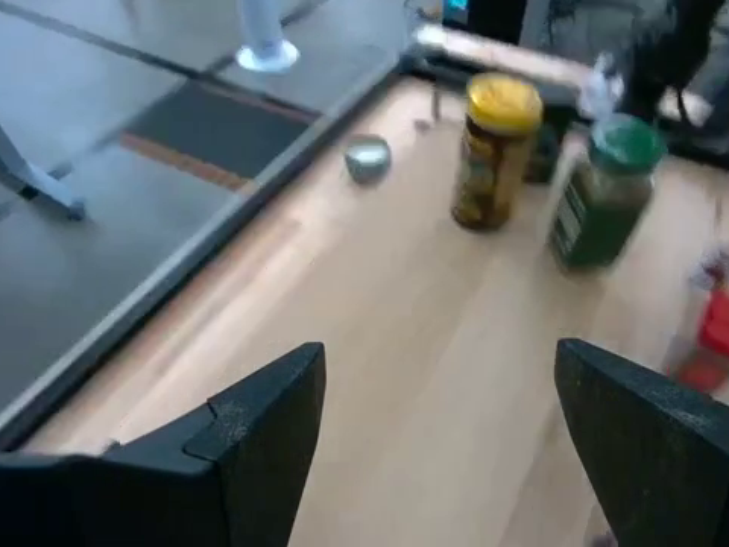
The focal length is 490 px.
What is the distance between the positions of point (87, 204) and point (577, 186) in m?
1.901

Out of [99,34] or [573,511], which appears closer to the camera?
[573,511]

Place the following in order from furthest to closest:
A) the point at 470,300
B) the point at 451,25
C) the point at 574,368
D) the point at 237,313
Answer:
the point at 451,25, the point at 237,313, the point at 470,300, the point at 574,368

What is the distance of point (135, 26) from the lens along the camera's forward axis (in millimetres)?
2776

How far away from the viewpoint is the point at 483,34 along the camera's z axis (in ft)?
7.973

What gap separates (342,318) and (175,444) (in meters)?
0.280

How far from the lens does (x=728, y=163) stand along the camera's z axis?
2.124 ft

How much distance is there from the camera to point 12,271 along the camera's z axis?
1630mm

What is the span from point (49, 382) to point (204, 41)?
260.9 centimetres

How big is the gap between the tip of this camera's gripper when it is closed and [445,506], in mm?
190

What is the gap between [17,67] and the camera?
2494 millimetres

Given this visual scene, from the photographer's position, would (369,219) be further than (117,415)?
No

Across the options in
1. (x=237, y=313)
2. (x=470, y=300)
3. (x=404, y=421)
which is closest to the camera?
(x=404, y=421)

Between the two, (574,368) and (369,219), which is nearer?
(574,368)

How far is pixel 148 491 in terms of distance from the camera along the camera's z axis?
0.150ft

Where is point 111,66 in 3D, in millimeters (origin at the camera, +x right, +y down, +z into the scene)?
(-1252, -1029, 2498)

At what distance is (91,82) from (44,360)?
5.115 ft

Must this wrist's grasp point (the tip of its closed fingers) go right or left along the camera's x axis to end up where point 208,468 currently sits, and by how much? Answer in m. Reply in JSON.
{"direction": "left", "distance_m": 0.034}

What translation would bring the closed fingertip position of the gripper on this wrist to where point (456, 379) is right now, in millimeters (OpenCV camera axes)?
(43, 47, 202)

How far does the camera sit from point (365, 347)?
1.075ft

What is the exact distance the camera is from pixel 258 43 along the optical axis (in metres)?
2.437

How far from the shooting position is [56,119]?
2.193 metres

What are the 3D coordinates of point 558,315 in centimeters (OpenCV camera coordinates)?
(13.6, 2.9, 33.8)

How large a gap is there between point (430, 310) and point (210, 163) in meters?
1.802

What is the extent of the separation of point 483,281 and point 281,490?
29.8 centimetres

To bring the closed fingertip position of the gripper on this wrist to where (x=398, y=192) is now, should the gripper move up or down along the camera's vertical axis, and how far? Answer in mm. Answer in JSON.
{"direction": "up", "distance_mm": 90}

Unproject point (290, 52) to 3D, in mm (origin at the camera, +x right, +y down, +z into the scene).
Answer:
(-369, -1118, 2511)
